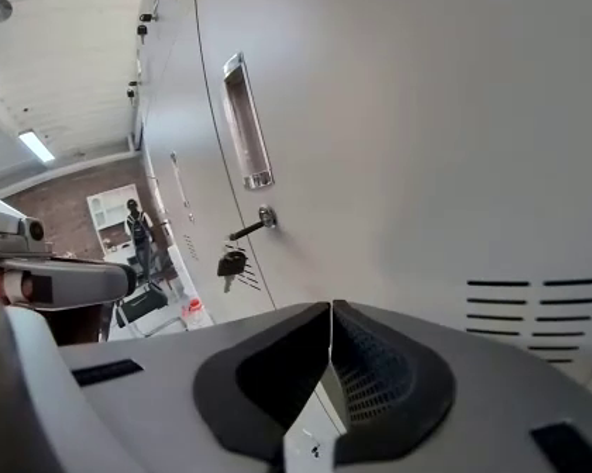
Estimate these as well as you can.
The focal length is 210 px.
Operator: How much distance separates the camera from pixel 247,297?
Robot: The depth is 33.5 cm.
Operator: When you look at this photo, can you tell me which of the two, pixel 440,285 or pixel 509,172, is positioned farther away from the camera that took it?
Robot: Pixel 440,285 is farther.
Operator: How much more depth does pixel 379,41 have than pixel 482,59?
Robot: About 2.3 cm further away.
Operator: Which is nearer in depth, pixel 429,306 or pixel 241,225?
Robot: Pixel 429,306 is the nearer one.
